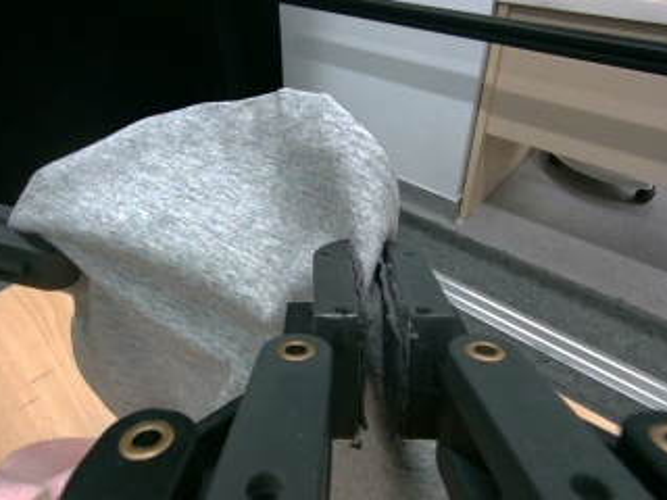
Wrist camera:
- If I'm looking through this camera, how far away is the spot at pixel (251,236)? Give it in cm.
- 13.2 cm
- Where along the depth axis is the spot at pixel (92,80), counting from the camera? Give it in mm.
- 1221 mm
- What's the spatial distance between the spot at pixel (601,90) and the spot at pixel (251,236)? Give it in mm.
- 1216 mm
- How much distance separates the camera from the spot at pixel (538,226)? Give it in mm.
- 1481 mm
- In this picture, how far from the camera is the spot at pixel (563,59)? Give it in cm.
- 110.0 cm
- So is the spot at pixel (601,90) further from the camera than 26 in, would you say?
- yep
